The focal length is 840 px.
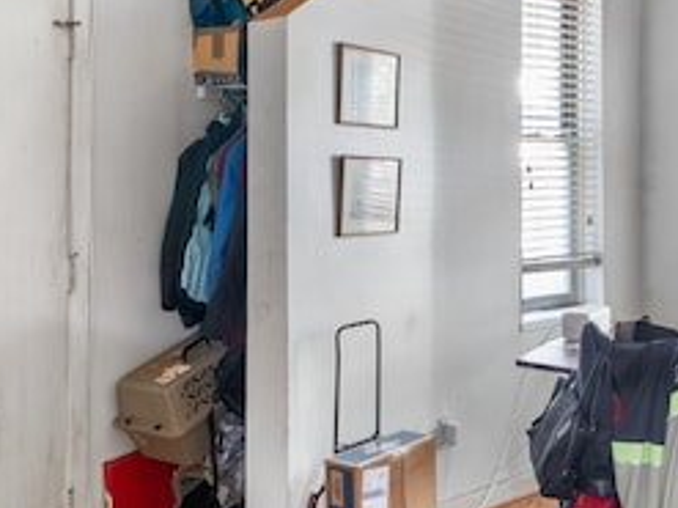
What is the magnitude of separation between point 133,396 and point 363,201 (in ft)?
3.46

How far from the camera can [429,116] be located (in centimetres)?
315

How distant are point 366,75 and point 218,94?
2.40 feet

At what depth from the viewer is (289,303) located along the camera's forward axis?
2.71 meters

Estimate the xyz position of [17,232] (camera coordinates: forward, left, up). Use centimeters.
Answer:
(290, 101, 9)

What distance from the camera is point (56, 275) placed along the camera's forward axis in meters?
3.01

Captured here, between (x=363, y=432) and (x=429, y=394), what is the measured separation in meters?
0.36

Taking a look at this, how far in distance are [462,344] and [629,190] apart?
1.19 metres

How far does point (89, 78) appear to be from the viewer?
301 cm

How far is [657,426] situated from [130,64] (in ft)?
7.18

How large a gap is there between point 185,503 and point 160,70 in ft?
5.34

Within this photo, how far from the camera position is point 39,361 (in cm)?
299

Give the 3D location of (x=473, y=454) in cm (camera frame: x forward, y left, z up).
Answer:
(343, -56, -80)

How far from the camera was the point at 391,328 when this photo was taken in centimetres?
309

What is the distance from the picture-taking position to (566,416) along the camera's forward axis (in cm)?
227

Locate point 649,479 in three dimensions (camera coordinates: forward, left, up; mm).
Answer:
(2070, -781, -560)

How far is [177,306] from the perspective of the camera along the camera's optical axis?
3.28 m

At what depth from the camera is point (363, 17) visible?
2.86 metres
